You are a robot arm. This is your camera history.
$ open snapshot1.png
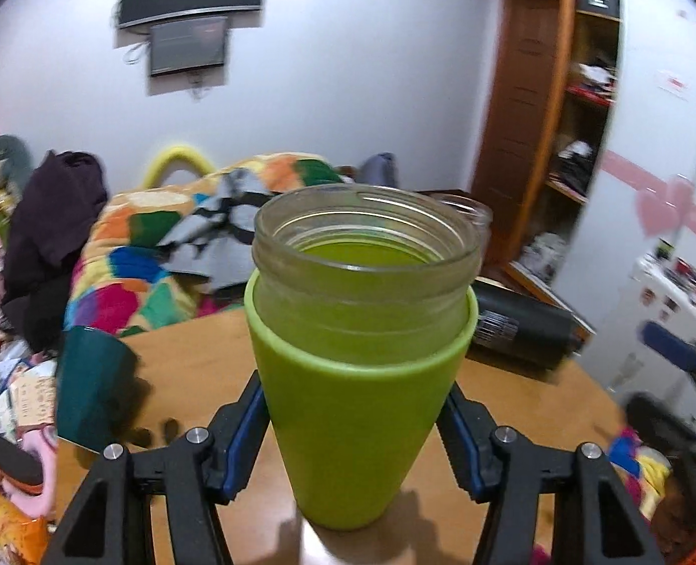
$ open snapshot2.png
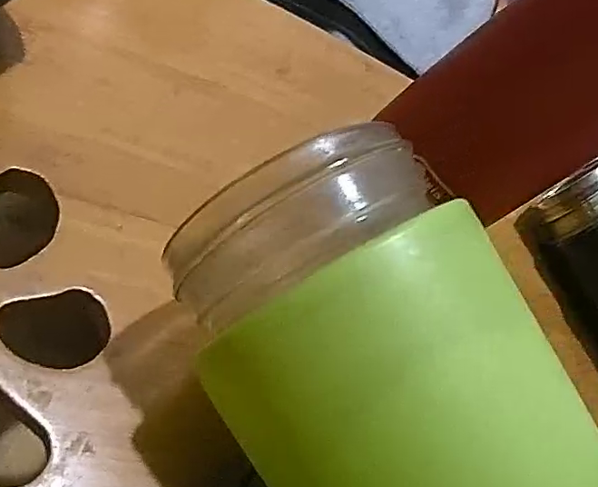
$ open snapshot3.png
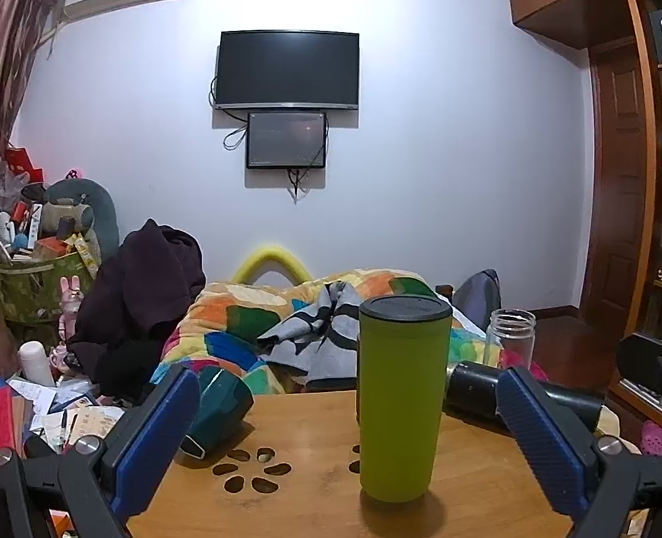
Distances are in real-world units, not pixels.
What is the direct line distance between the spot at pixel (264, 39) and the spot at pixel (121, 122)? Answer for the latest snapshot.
That's roughly 903 mm.
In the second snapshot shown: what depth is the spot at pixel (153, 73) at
Roughly 172 mm from the viewpoint.
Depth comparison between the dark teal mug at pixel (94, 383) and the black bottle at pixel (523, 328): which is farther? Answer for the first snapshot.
The black bottle is farther.
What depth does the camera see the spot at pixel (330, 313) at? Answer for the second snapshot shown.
Around 85 mm.
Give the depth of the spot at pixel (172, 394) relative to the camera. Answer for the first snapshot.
Looks like 223 mm.
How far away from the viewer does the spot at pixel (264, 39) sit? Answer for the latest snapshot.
It's 1593 mm away.
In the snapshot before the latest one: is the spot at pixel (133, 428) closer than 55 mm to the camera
Nope
